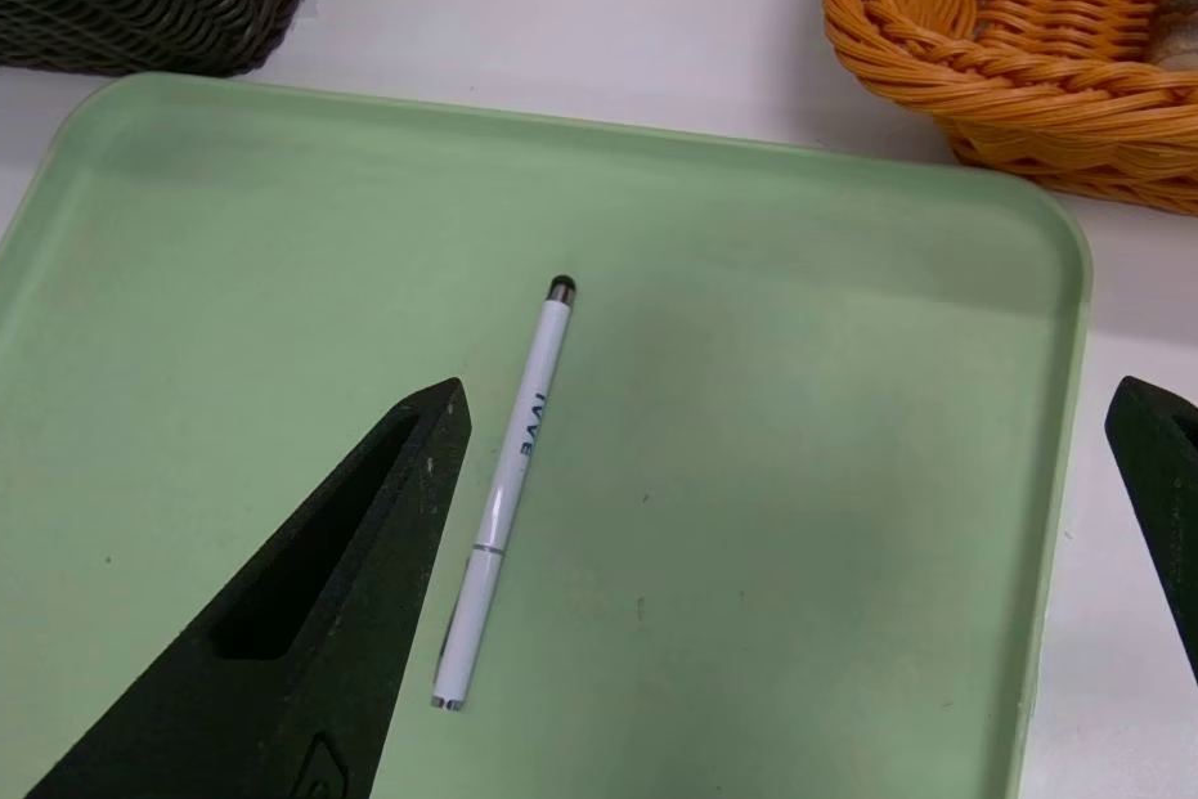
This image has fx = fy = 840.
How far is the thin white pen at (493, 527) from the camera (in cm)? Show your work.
Physical size ≈ 14.1 cm
Edge pixels: (444, 707), (562, 276)
Size in pixels = sqrt((562 - 444)^2 + (707 - 276)^2) = 447 px
Depth = focal length * physical size / size in pixels = 840 * 14.1 / 447 = 26.5 cm
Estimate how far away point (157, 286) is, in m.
0.31
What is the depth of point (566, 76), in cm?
32.9
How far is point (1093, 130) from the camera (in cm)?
19.8
